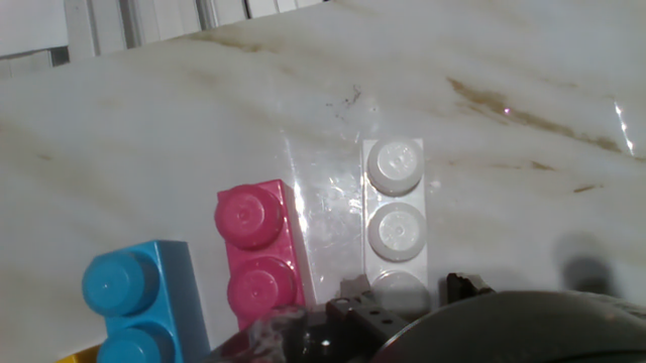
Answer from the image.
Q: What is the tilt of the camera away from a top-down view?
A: approx. 9 deg
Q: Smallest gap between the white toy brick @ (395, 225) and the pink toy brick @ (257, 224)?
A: approx. 1.1in
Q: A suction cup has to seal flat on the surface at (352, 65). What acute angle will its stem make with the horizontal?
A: approx. 90 deg
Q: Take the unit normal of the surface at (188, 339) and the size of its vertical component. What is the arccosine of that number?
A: approx. 90 deg
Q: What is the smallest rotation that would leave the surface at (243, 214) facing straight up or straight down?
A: approx. 3 deg
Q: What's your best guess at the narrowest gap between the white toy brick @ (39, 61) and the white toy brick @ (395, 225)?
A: approx. 7.3in
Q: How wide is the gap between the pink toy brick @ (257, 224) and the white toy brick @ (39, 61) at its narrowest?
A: approx. 5.6in
